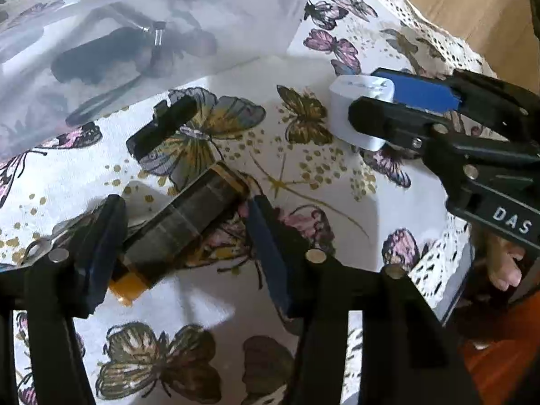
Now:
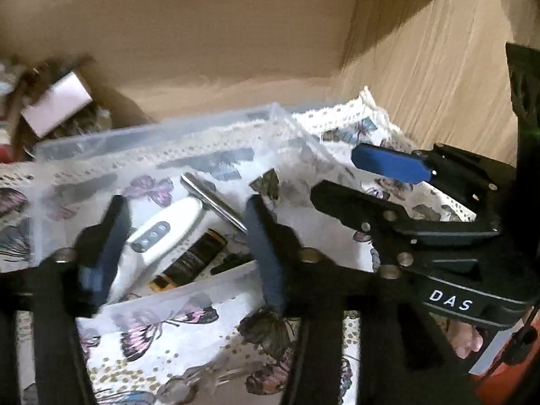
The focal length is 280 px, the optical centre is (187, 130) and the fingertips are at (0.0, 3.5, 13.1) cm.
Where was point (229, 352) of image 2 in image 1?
[120, 192]
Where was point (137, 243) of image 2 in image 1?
[0, 55]
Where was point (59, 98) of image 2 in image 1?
out of view
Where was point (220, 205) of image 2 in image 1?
[116, 9]
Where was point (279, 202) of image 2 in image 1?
[196, 5]
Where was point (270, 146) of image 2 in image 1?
out of view
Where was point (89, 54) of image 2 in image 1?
out of view
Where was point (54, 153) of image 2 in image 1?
out of view
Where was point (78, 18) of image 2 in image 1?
out of view
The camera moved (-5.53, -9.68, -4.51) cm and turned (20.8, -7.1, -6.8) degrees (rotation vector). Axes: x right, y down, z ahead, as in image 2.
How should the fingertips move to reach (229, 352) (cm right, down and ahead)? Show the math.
In image 1: (120, 192)
Lens distortion: too large to triangulate
Depth by eye ≈ 16.0 cm
Right of the camera ≈ 3.2 cm
Down from the camera ≈ 16.8 cm
Offset = (right, down, depth) - fingertips = (3.2, 16.8, 16.0) - (0.0, 3.5, 13.1) = (3.2, 13.3, 2.9) cm
Between the fingers? no
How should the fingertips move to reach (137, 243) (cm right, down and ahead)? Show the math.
In image 1: (0, 55)
Lens distortion: too large to triangulate
Depth by eye ≈ 21.3 cm
Right of the camera ≈ -4.1 cm
Down from the camera ≈ 9.2 cm
Offset = (right, down, depth) - fingertips = (-4.1, 9.2, 21.3) - (0.0, 3.5, 13.1) = (-4.1, 5.7, 8.2) cm
Between the fingers? no
